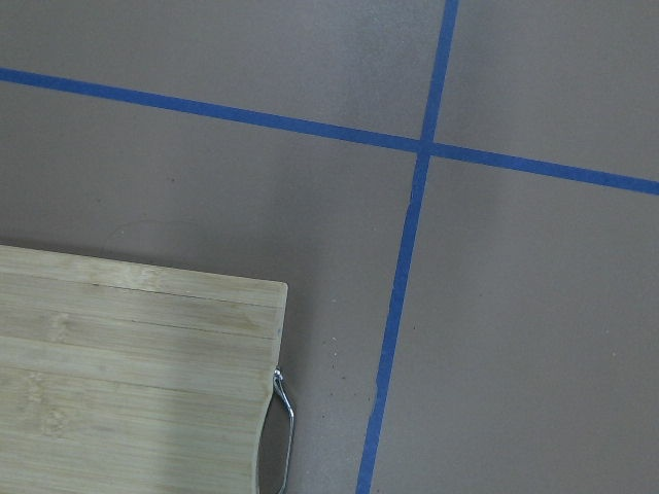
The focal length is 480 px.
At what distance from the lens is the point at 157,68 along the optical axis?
14.88 inches

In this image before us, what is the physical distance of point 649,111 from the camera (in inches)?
14.64

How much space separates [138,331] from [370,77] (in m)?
0.262

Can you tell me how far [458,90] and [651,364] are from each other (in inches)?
10.19

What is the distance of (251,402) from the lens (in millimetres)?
345

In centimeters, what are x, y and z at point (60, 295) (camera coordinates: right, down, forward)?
(-19.9, 3.7, 35.0)

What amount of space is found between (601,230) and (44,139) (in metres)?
0.443

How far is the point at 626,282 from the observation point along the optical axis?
0.365 meters

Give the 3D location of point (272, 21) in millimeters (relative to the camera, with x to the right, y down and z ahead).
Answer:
(-46, -179, 379)

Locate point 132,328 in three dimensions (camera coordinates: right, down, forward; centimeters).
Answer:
(-14.5, 6.1, 34.8)

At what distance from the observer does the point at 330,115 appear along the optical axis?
0.374 meters

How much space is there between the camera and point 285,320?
0.366 meters

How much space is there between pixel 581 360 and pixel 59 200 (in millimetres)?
424

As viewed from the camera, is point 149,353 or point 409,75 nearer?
point 149,353

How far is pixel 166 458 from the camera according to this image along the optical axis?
13.49 inches

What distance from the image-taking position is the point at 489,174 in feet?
1.217

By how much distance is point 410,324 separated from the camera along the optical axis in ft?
1.200

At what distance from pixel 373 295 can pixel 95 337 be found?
208 mm

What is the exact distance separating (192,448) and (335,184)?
0.222 meters

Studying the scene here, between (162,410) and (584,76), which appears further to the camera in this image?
(584,76)

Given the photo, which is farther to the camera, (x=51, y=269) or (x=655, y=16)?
(x=655, y=16)
